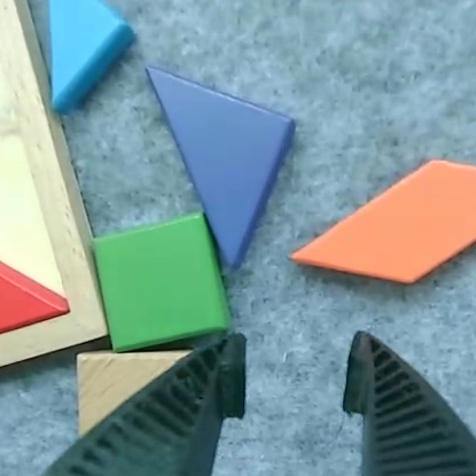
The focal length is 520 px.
The real width of the green square is roughly 3.7 cm.
The depth at the green square is 15.6 cm.
The camera's distance to the light blue triangle seen at (79, 34) comes out to 16.0 cm.
Along the camera's viewing axis, the bare wooden triangle seen at (121, 385) is 15.7 cm out.
